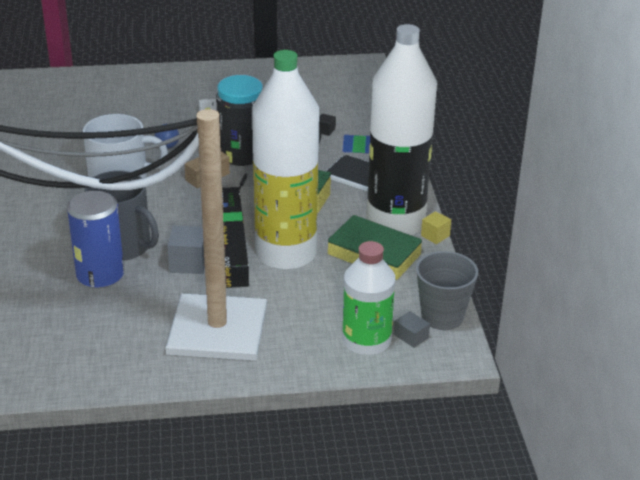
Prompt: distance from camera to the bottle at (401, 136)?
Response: about 1.64 metres

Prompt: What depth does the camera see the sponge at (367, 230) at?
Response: about 1.70 metres

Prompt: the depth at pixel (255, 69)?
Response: about 2.15 metres

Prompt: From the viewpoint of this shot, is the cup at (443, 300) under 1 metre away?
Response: no

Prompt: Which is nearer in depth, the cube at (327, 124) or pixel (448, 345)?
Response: pixel (448, 345)

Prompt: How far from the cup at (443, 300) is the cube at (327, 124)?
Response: about 0.52 metres

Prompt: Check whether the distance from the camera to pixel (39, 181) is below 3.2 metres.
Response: yes

